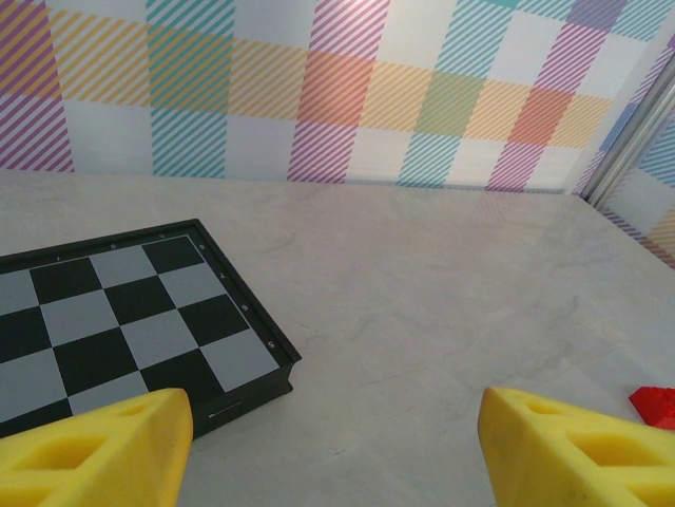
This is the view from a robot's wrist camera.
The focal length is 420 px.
### Give the 3D distance separating pixel (514,217) and pixel (55,162). Use a full sentence.
The direct distance between pixel (514,217) and pixel (55,162) works out to 62.4 cm.

### Pixel (546,50) or pixel (55,162), which one's closer? Use a full sentence.
Of pixel (546,50) and pixel (55,162), the one nearer the lens is pixel (55,162).

### camera to pixel (168,345) longer than camera to pixel (269,60)? Write 1 for yes and 0 for no.
0

### I'd like the distance from the camera to pixel (533,358). Use a full sentence.
Pixel (533,358) has a depth from the camera of 40.3 cm.

### Distance of pixel (96,440) from the lens? Use a full sentence.
The z-distance from the camera to pixel (96,440) is 7.1 cm.

### How far from the camera would you say pixel (514,217) is? Use a full sentence.
From where the picture was taken, pixel (514,217) is about 63.4 cm away.

### If I drew a straight line from pixel (269,60) to pixel (546,50), how long would it be? Use a full sentence.
Between pixel (269,60) and pixel (546,50), the distance is 39.6 cm.

